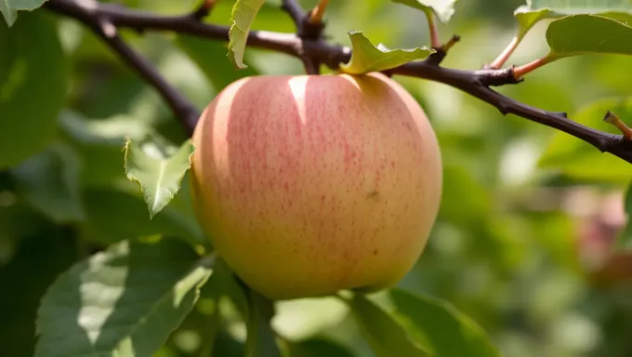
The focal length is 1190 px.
Need the branch node at (497,77)'s length. Tell me briefly.
Answer:
The estimated length of the branch node at (497,77) is 0.6 in.
Would you mind estimating how wide the branch node at (497,77) is? Tell me briefly.
Answer:
To fit around the branch node at (497,77), the fingers should spread 0.2 in.
In the real world, how wide is the apple at (316,182)? Tell me briefly.
Answer:
The apple at (316,182) is approximately 3.1 in in width.
